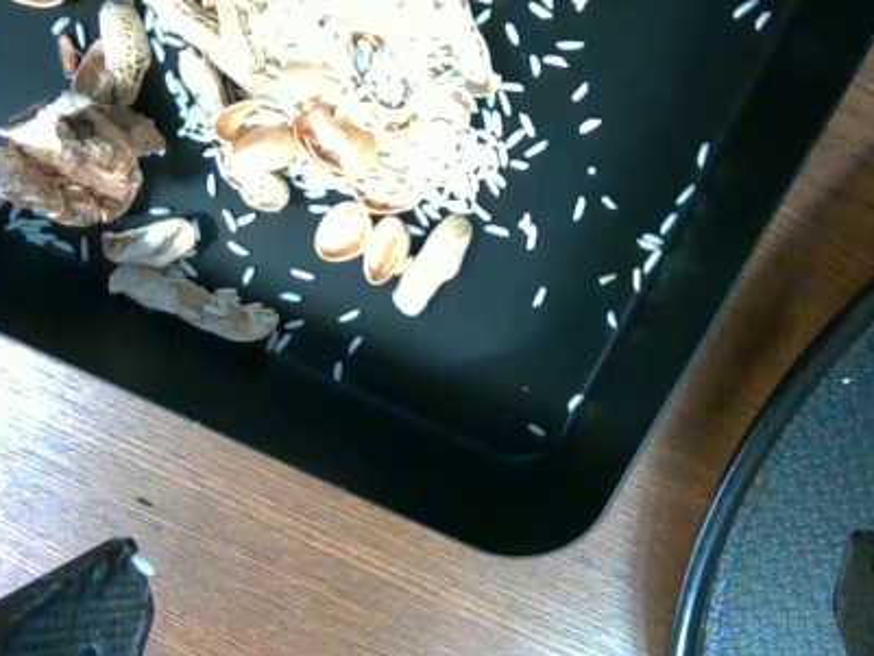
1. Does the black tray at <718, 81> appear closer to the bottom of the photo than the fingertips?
no
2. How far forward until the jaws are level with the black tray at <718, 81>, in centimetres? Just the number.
13.1
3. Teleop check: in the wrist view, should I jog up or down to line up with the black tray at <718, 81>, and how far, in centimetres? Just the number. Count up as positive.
+4.7
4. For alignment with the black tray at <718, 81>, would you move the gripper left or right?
right
